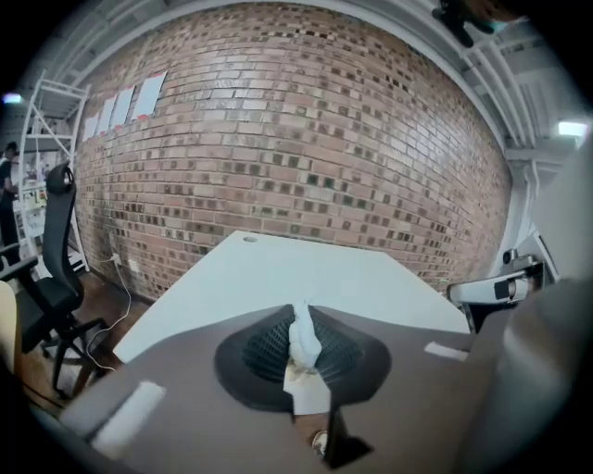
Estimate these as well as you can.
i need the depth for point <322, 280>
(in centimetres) Maybe 37.6 cm.
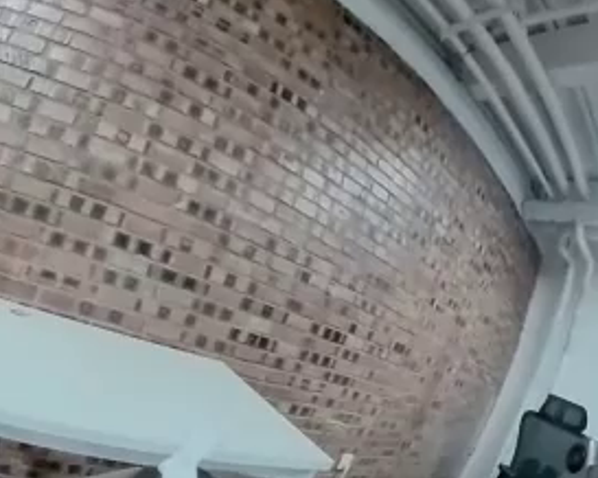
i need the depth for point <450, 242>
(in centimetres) Maybe 199.4 cm.
